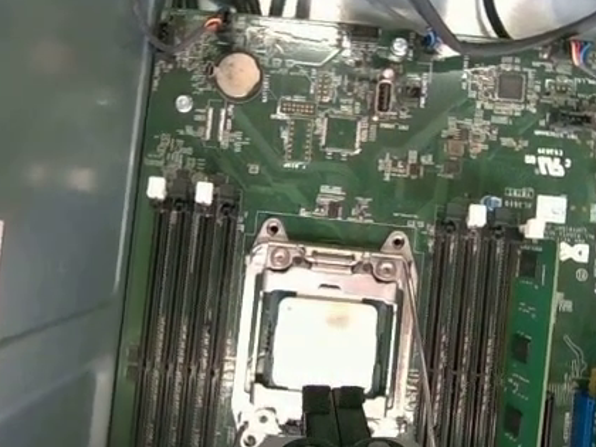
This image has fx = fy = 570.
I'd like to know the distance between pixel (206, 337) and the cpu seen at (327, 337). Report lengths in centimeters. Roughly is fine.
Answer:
Estimated: 5 cm.
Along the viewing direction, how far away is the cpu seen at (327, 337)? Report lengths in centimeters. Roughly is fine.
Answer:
Around 24 cm.
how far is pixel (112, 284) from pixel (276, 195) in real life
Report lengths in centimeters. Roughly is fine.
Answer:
Approximately 8 cm.
